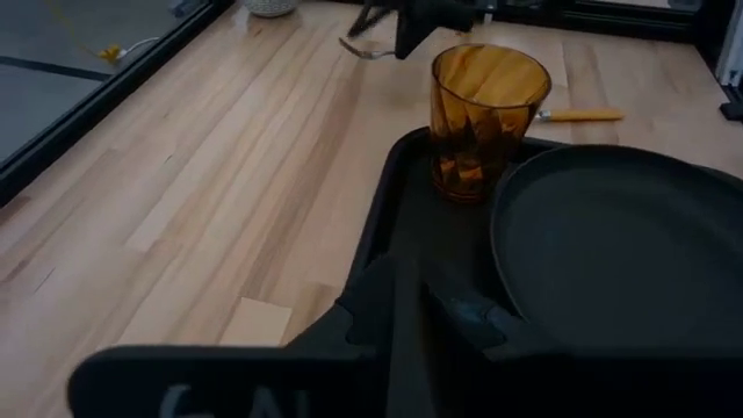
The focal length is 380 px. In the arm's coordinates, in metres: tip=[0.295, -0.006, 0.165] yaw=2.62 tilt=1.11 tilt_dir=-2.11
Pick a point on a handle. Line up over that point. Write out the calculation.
Handle: at (569, 115)
Spot straight below the gripper: below the picture
Error right in the picture ≈ 0.216 m
Error up in the picture ≈ 0.316 m
Picture right, in the arm's axes = (cos(yaw), sin(yaw)) = (cos(2.62), sin(2.62)) = (-0.867, 0.498)
Picture up, in the arm's axes = (-sin(yaw), cos(yaw)) = (-0.498, -0.867)
Move = error right × picture right + error up × picture up = 0.216 × (-0.867, 0.498) + 0.316 × (-0.498, -0.867) = (-0.345, -0.166) m
Goal = tip + move = (0.295, -0.006) + (-0.345, -0.166) = (-0.050, -0.172) m
Length of the move = √((-0.345)² + (-0.166)²) = 0.383 m
Lined up to begin with (within 0.02 m)? 0.383 ≥ 0.02, so no
